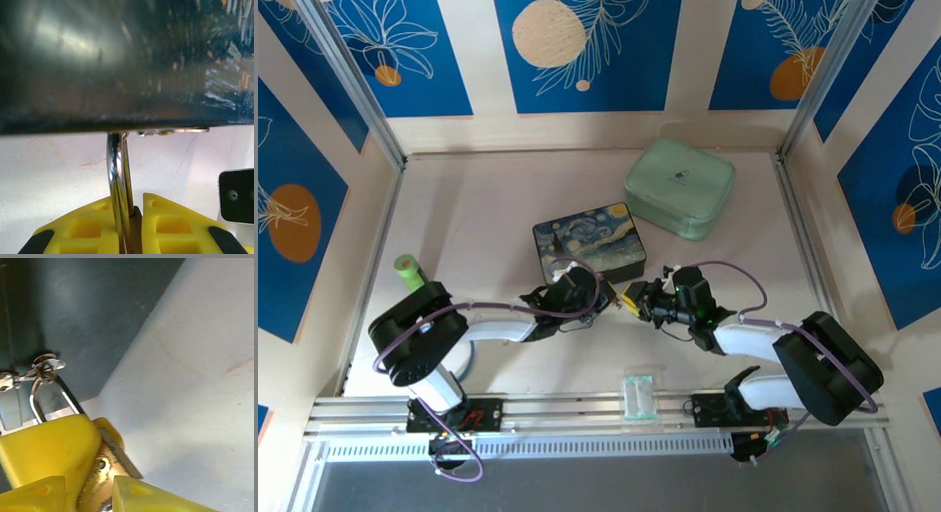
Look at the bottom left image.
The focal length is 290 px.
**In the gripper's frame of reference, is the latch at pixel [28, 374] up or down from the jaws' axis, and how much in centimetres? Tell me briefly.**
Estimate: 1.2 centimeters up.

**What is the distance that the fingertips are from the small brass padlock at pixel [110, 469] in centimetres? Tell me briefly.**
Roughly 1.5 centimeters.

**gripper pushed 4 centimeters where it points... still short of the latch at pixel [28, 374]?**
yes

